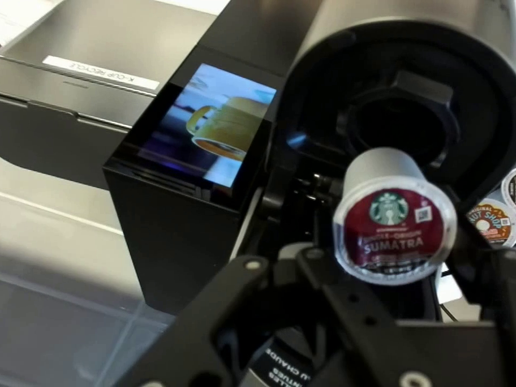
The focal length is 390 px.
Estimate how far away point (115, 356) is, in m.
0.480
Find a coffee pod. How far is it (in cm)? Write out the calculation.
Pixel: (394, 215)
Edges: (340, 203), (454, 236)
Size in pixels = √((454 - 340)² + (236 - 203)²) = 119 px
Physical size ≈ 4.5 cm
Distance from the camera = focal length · physical size / size in pixels = 390 · 4.5 / 119 = 14.7 cm
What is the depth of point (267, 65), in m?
0.300
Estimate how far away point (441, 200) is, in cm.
14.2
